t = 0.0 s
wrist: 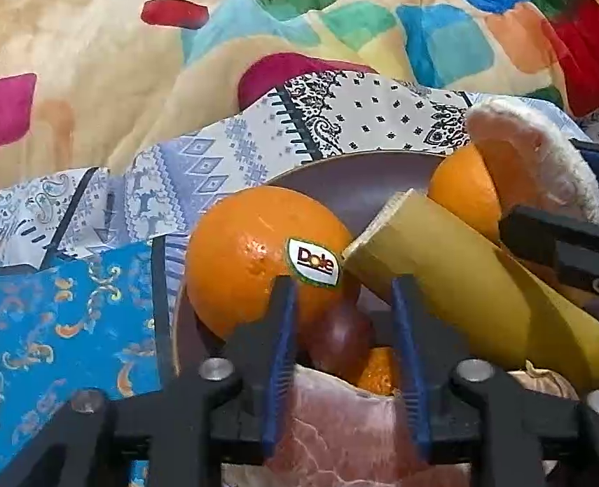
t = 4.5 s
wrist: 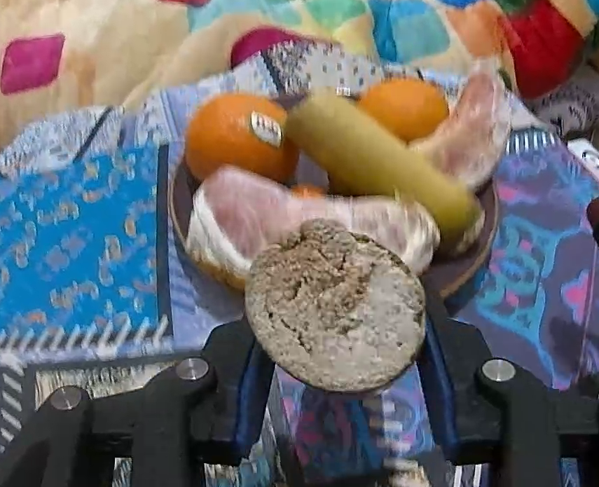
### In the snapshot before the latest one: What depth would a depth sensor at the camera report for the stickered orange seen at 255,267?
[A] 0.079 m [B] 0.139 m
[B]

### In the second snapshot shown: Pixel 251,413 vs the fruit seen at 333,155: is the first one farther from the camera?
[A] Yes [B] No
[B]

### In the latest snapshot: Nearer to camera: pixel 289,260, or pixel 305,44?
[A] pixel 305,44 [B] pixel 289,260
[B]

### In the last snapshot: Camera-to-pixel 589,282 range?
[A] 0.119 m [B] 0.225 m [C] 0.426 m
[B]

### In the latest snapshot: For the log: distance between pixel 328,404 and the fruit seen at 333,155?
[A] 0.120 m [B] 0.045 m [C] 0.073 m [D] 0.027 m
[A]

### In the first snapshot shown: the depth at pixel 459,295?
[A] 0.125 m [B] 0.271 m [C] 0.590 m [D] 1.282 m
[A]

